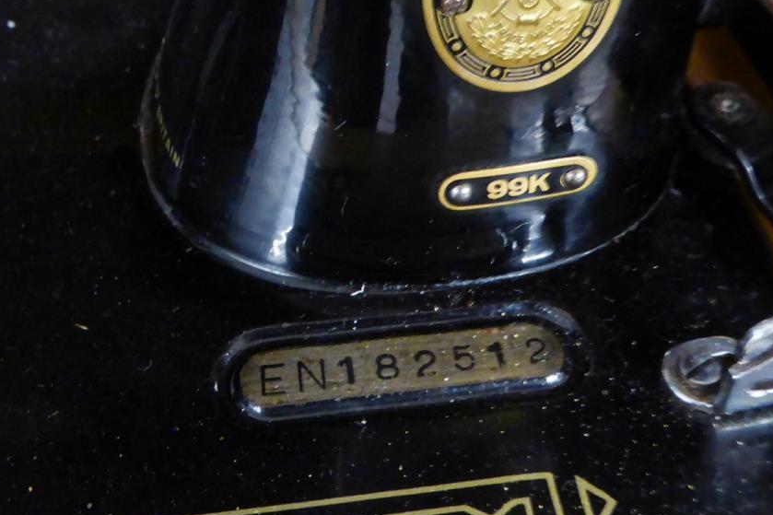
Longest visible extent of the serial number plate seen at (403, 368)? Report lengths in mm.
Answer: 47 millimeters
